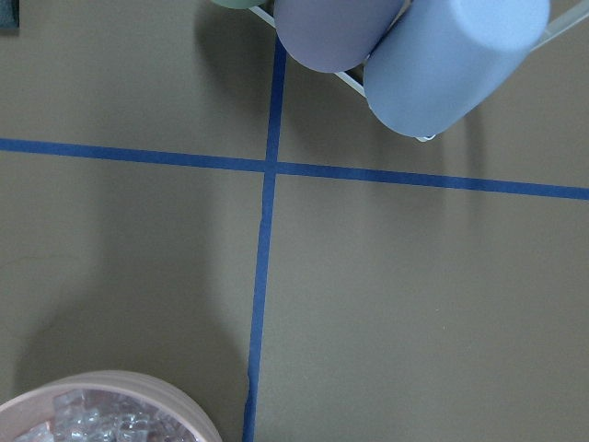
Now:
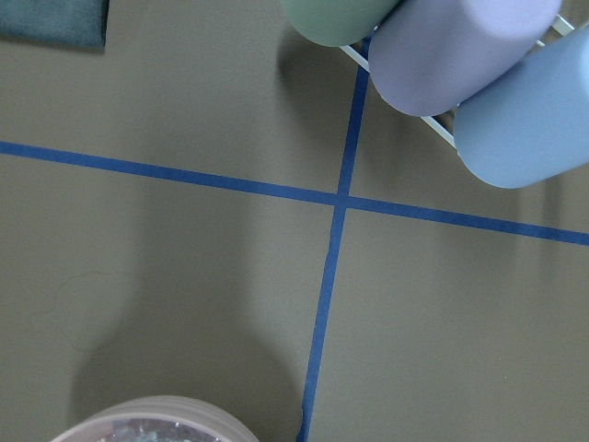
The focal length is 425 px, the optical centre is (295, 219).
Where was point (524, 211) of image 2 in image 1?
[449, 163]
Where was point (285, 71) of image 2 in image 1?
[204, 41]
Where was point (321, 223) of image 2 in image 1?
[252, 190]
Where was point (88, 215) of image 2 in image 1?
[16, 200]
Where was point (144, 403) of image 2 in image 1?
[76, 377]
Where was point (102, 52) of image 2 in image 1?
[17, 34]
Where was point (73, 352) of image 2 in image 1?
[12, 339]
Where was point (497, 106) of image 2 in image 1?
[393, 52]
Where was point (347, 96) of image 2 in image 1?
[268, 62]
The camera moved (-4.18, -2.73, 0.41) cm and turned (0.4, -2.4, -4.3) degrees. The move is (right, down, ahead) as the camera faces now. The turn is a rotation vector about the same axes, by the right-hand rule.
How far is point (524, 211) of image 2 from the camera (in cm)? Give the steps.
Same point in image 1: (449, 163)
Lens distortion: small
With the camera's turn undone = (449, 163) rotated by (-0.4, 2.4, 4.3) degrees = (473, 178)
Disparity in x = 473 - 524 = -51 px
Pixels from centre = 473 - 295 = 178 px
Depth = (focal length * move right - pixels from centre * move ahead) / disparity = (425 * (-4.18) - 178 * 0.41) / (-51) = (-1776.5 - 72.98) / (-51) = -1849.48 / (-51) = 36.3 cm
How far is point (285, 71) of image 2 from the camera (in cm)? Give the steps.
Same point in image 1: (204, 41)
Lens distortion: small
With the camera's turn undone = (204, 41) rotated by (-0.4, 2.4, 4.3) degrees = (236, 40)
Disparity in x = 236 - 285 = -49 px
Pixels from centre = 236 - 295 = -59 px
Depth = (focal length * move right - pixels from centre * move ahead) / disparity = (425 * (-4.18) - (-59) * 0.41) / (-49) = (-1776.5 - (-24.19)) / (-49) = -1752.31 / (-49) = 35.8 cm
